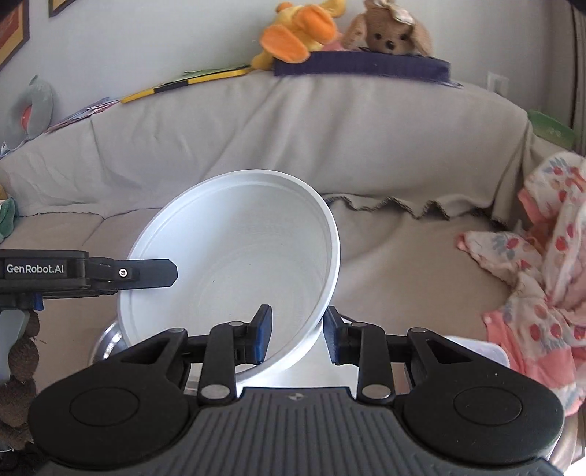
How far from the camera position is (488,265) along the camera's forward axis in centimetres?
38.8

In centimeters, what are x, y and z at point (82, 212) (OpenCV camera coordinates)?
(-68.1, -11.0, 67.7)

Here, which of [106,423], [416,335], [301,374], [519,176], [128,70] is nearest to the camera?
[106,423]

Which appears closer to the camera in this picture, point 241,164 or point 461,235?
point 461,235

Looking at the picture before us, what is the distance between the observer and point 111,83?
66.2 cm

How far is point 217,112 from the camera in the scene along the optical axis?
20.25 inches

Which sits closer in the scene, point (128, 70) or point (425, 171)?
point (425, 171)

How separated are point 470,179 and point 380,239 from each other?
28.0 cm

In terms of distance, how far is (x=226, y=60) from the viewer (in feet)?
2.085

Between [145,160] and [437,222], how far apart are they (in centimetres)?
68.4

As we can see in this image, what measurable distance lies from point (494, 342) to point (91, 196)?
3.395 ft

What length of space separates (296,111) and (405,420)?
21.30 inches

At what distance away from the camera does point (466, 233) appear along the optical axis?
0.442 meters

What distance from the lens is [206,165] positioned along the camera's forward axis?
1.902 feet

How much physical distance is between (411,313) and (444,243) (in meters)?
0.180

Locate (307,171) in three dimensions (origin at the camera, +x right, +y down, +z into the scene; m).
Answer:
(0.024, -0.157, 0.558)

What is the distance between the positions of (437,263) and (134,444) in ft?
1.531

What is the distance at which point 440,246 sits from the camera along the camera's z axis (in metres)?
0.445

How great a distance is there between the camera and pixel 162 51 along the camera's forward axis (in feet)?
1.998

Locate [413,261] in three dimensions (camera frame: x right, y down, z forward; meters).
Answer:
(0.192, 0.024, 0.421)

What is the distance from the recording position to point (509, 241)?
38.3 cm

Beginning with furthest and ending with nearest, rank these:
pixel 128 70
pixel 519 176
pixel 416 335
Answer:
pixel 128 70, pixel 519 176, pixel 416 335

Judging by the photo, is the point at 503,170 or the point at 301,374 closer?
the point at 301,374
